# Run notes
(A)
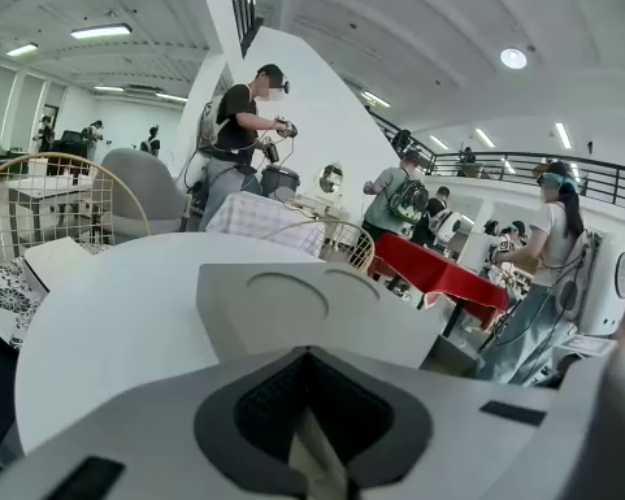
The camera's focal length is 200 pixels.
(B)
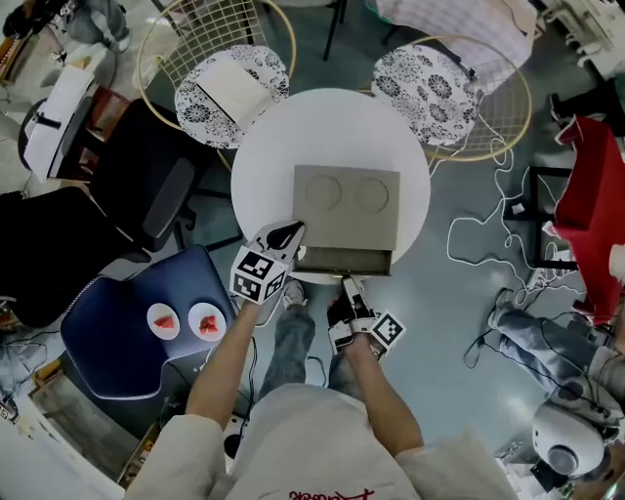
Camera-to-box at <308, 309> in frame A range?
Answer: 170 mm, roughly.
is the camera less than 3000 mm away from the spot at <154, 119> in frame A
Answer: no
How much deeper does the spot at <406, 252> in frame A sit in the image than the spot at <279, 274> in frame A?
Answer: Roughly 967 mm farther from the camera.
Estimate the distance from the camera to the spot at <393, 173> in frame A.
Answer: Somewhere near 1917 mm.
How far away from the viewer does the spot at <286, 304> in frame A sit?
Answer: Close to 165 mm.
